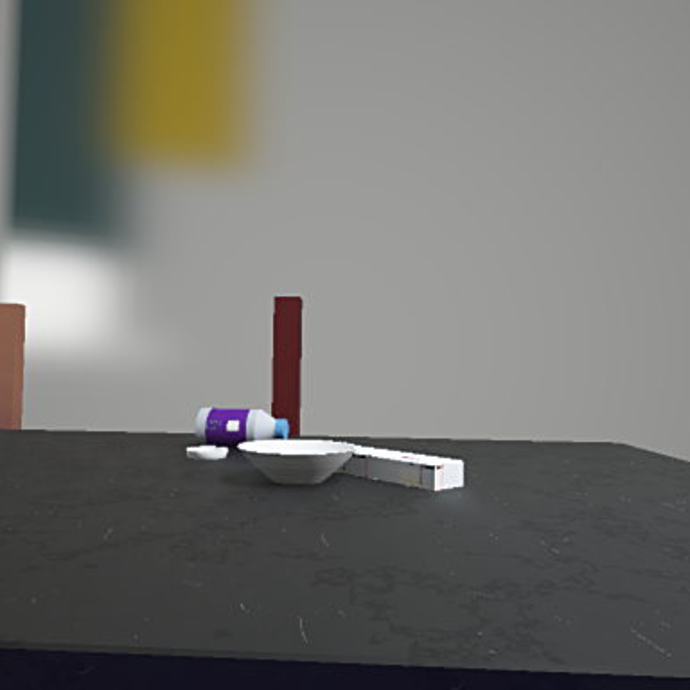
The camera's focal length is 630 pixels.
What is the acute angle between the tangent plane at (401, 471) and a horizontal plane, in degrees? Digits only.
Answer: 90
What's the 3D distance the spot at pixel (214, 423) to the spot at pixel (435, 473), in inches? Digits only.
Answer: 16
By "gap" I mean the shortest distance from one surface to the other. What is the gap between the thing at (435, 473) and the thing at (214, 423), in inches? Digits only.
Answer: 6
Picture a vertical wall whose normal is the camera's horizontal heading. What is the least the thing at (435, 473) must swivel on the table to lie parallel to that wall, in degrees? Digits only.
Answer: 47
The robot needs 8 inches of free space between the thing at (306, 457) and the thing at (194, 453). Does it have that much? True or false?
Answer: False.
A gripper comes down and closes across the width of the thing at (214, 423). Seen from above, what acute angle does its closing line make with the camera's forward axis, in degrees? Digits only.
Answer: 8
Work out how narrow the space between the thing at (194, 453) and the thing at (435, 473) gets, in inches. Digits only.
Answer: 6
